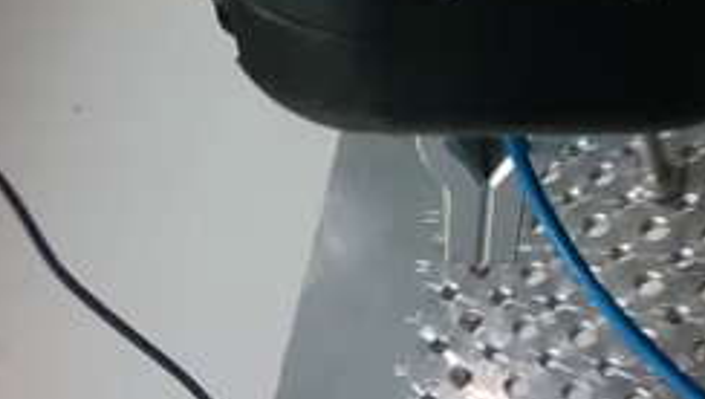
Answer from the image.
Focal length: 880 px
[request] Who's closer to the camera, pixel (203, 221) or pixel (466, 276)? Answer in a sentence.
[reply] Pretty sure it's pixel (466, 276).
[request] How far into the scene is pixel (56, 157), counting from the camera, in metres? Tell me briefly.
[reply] Maybe 1.44 meters.
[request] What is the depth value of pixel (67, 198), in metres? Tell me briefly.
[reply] Roughly 1.39 meters.
